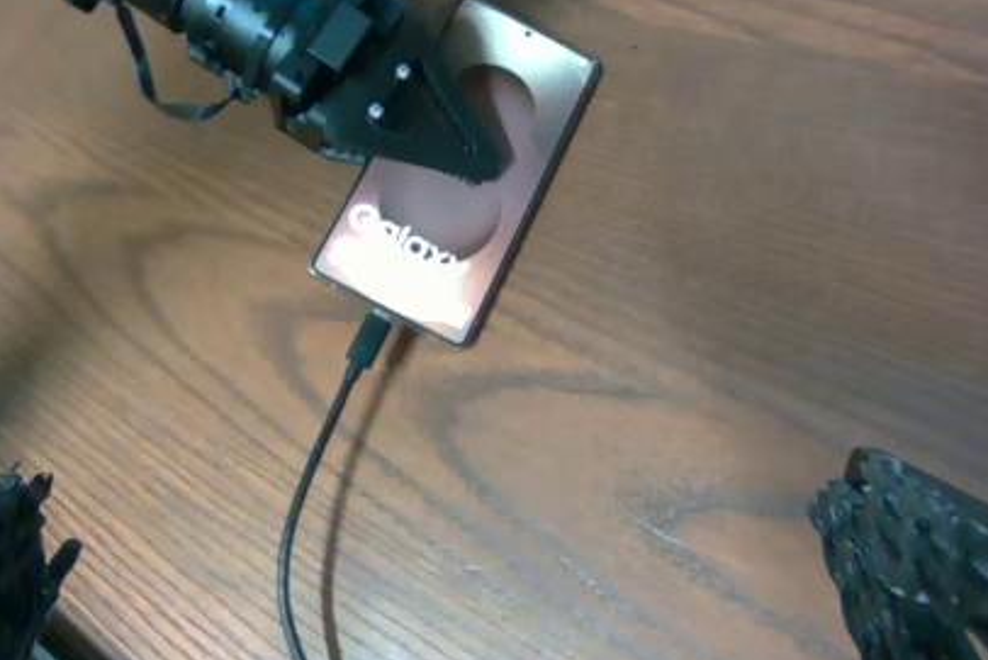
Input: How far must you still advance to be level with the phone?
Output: Around 256 millimetres.
